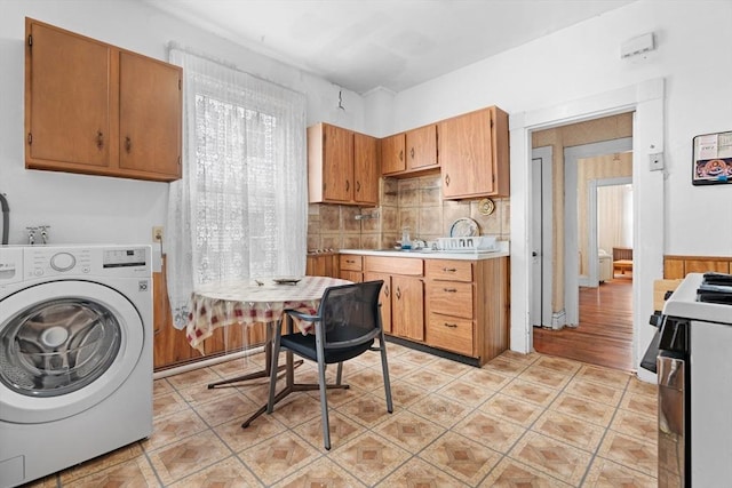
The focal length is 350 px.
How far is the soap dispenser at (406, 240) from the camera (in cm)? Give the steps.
Edge pixels: (406, 227), (406, 250)
Real size ≈ 25.7 cm
Size in the image = 250 - 227 = 23 px
Depth = focal length * real size / size in the image = 350 * 25.7 / 23 = 391.1 cm
